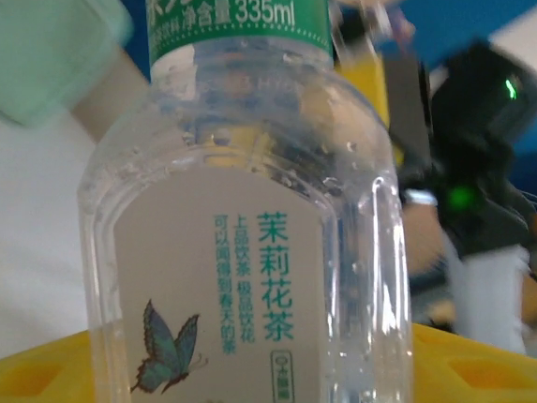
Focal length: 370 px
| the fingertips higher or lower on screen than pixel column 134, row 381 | Higher. |
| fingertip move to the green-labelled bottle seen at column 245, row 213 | Left by 0.003 meters, up by 0.047 meters and back by 0.020 meters. |
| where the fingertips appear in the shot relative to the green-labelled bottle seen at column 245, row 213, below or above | Below. |
